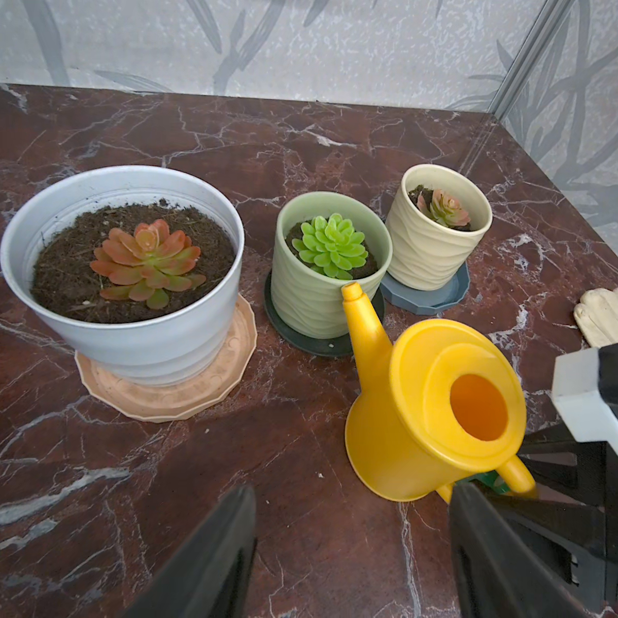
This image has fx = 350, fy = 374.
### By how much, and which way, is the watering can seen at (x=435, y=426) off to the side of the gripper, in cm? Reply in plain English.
4.8 cm right, approximately.

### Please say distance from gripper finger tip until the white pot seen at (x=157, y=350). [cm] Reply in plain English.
Around 16.8 cm to the white pot seen at (x=157, y=350).

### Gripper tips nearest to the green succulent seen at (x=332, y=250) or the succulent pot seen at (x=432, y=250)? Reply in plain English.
the green succulent

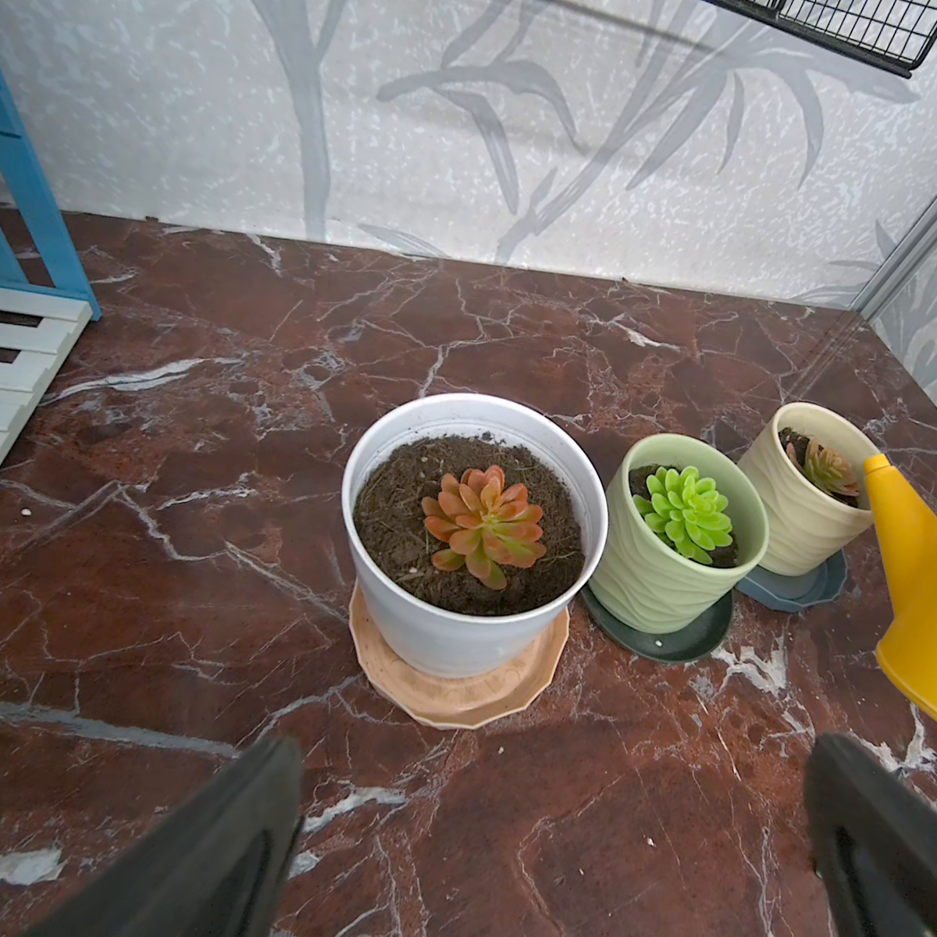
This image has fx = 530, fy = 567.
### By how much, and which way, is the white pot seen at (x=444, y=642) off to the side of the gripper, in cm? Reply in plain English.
4.6 cm left, approximately.

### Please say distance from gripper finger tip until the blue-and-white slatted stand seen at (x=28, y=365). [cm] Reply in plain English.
Around 42.9 cm to the blue-and-white slatted stand seen at (x=28, y=365).

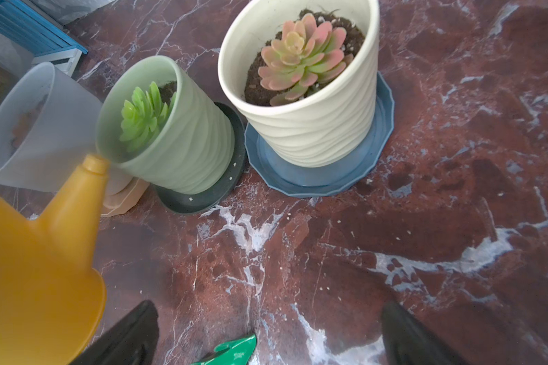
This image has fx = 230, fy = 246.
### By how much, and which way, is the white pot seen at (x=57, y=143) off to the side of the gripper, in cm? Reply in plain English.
20.4 cm left, approximately.

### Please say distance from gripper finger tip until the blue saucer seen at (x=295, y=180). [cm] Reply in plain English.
Around 13.6 cm to the blue saucer seen at (x=295, y=180).

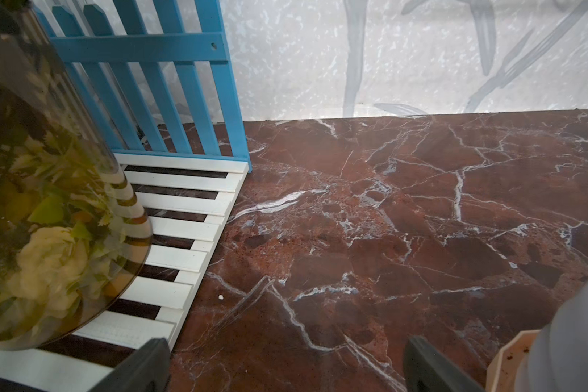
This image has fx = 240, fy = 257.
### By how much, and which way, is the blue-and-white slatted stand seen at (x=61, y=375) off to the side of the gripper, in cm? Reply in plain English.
15.0 cm left, approximately.

